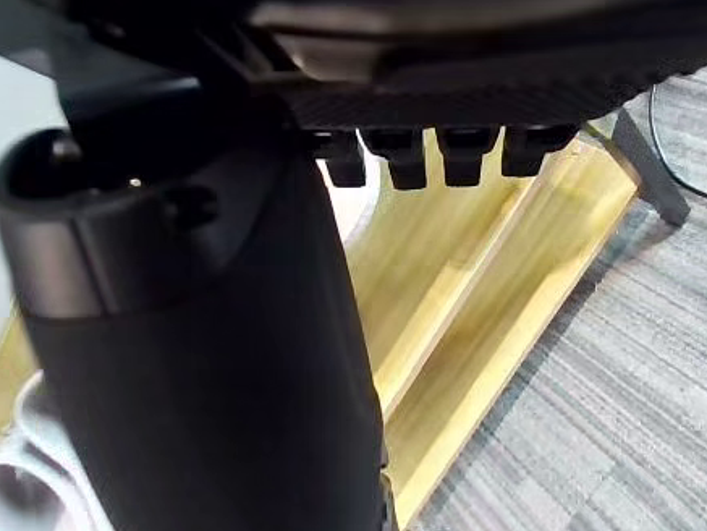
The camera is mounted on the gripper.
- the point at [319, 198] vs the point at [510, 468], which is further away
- The point at [510, 468]
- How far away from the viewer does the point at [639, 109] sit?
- 61 cm
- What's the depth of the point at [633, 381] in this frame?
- 55 cm
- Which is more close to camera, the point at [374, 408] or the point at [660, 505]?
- The point at [374, 408]
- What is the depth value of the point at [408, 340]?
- 44 cm
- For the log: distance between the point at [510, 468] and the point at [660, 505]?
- 18 cm
